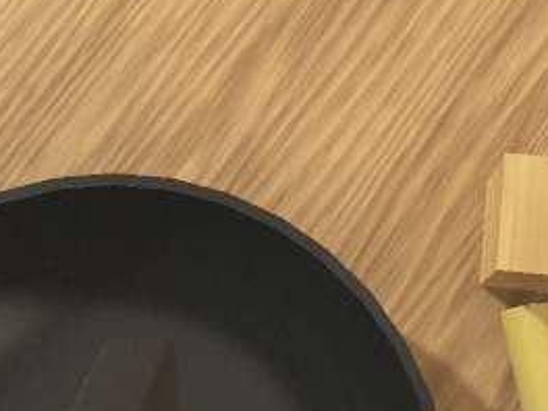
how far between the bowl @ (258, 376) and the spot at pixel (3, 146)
9.6cm.
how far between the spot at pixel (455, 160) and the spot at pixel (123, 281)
9.6cm.
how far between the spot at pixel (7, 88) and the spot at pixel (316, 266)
10.8cm.
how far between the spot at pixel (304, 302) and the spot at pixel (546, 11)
11.2cm.
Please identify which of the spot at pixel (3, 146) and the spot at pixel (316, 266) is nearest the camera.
The spot at pixel (316, 266).
